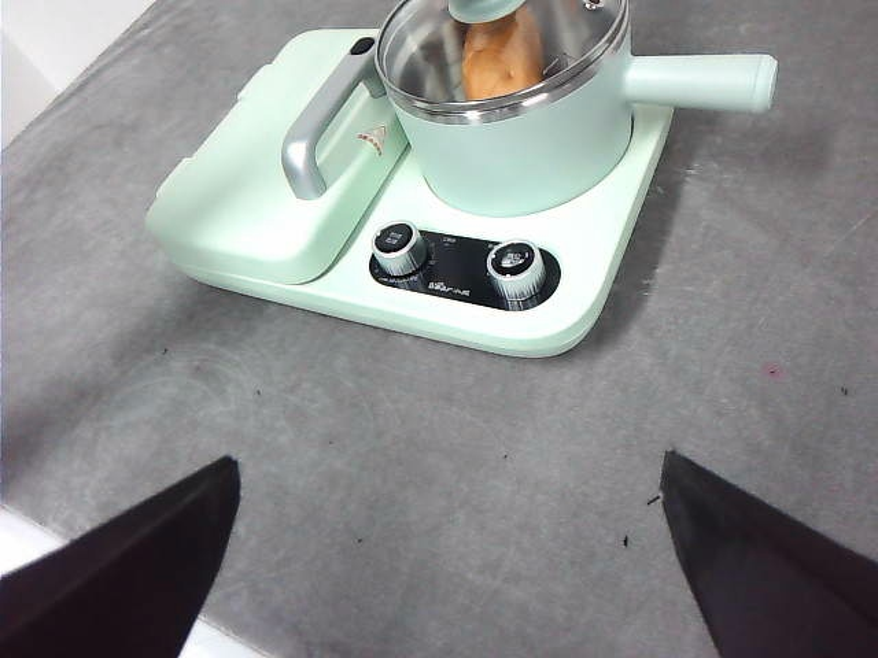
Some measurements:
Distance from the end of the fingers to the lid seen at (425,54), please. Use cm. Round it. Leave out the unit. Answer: 36
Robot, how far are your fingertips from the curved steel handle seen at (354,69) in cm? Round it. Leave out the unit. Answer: 39
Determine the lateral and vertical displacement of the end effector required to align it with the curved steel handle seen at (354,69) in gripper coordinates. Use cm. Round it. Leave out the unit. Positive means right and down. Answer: (-7, -8)
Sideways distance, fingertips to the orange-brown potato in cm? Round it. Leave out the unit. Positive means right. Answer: 3
